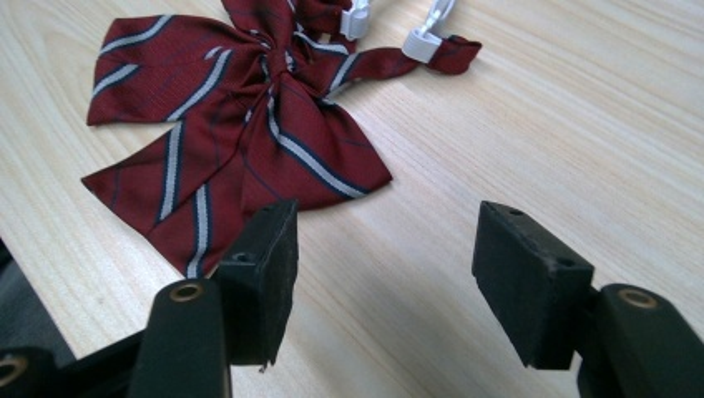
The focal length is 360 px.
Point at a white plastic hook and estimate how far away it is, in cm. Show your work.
Position in the image: (356, 17)
Endpoints: (341, 19), (369, 19)
Size in pixels = 369 - 341 = 28 px
True size ~ 1.2 cm
Depth = focal length * true size / size in pixels = 360 * 1.2 / 28 = 15.4 cm
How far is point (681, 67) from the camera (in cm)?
15.3
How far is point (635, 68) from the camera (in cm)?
15.5
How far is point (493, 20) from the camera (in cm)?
17.1
